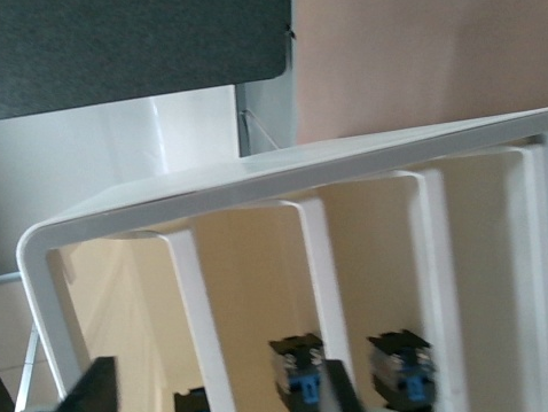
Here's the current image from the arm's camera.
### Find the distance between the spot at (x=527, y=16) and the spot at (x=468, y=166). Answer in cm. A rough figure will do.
approximately 10 cm

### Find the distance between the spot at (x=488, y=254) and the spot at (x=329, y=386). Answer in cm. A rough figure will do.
approximately 20 cm

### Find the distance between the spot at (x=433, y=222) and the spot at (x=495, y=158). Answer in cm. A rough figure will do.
approximately 6 cm

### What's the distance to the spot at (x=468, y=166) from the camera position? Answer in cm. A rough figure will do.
approximately 27 cm

